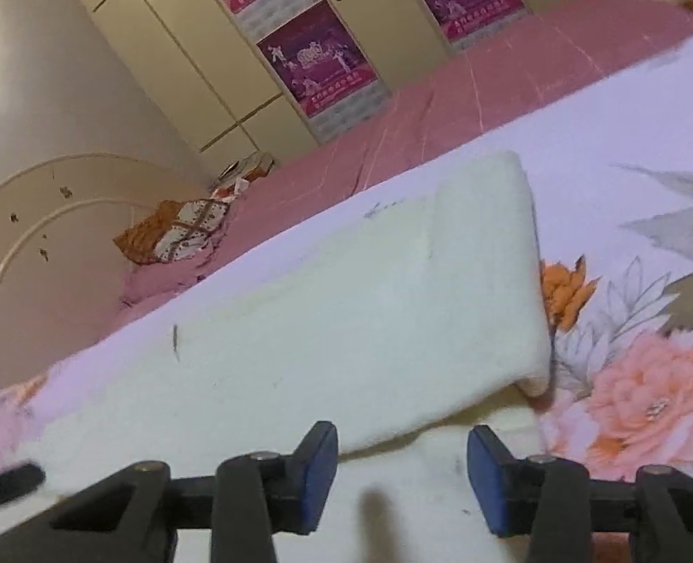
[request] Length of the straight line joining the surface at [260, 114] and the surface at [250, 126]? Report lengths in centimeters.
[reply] The surface at [250, 126] lies at a distance from the surface at [260, 114] of about 9 centimeters.
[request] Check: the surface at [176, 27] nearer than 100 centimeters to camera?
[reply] no
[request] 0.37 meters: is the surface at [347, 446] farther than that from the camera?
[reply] no
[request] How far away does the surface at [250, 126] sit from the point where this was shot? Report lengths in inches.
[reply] From the lens, the surface at [250, 126] is about 101 inches away.
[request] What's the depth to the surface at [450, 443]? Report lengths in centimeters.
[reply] The distance from the camera to the surface at [450, 443] is 18 centimeters.
